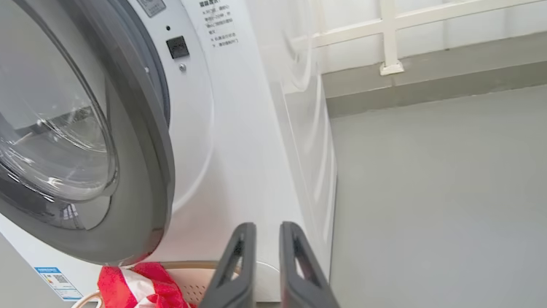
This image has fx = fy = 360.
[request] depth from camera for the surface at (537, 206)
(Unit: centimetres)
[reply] Approximately 72 cm
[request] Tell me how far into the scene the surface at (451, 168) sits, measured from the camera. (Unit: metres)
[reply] Approximately 0.90 m
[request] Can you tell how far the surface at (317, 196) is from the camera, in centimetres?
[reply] Approximately 65 cm
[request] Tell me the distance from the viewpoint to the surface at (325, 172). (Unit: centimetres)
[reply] Approximately 77 cm
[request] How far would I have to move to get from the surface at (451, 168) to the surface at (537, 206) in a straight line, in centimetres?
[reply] Approximately 21 cm
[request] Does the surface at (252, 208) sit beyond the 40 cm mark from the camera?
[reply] Yes
